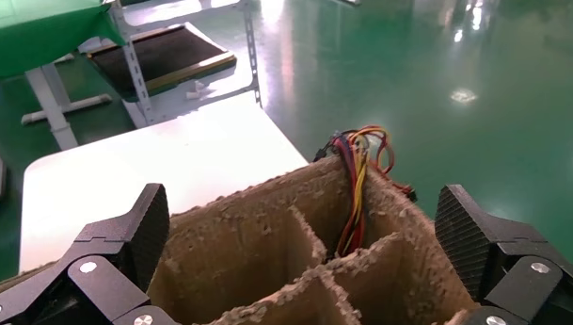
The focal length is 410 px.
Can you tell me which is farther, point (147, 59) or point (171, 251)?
point (147, 59)

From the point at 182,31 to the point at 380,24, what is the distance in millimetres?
1803

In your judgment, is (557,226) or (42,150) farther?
(42,150)

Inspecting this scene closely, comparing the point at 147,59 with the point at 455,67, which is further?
the point at 455,67

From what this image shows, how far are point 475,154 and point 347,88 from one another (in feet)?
2.939

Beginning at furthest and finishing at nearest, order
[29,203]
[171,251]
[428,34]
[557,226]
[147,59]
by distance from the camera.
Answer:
[428,34] → [147,59] → [557,226] → [29,203] → [171,251]

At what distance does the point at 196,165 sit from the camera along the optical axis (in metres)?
0.939

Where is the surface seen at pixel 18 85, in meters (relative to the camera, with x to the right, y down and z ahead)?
(-1.843, -0.530, 2.753)

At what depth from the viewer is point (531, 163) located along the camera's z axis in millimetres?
1872

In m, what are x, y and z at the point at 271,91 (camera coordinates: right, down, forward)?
(-0.097, -0.442, 2.583)

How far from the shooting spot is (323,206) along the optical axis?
492mm

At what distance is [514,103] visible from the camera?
7.465 feet

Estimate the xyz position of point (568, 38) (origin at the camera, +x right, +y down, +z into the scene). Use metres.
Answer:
(1.965, -0.865, 2.906)

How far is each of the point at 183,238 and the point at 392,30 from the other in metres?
3.143

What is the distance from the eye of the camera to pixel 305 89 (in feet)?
8.420

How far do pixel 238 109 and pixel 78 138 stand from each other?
1535 millimetres

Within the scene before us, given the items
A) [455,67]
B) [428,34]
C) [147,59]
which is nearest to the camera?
[147,59]

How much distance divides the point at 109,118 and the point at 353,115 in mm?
1430

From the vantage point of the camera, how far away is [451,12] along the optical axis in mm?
3433

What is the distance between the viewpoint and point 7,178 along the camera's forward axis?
1.963 m

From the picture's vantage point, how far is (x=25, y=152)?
2.127m

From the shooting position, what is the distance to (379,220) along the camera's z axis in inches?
17.56

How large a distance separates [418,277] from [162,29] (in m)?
2.189
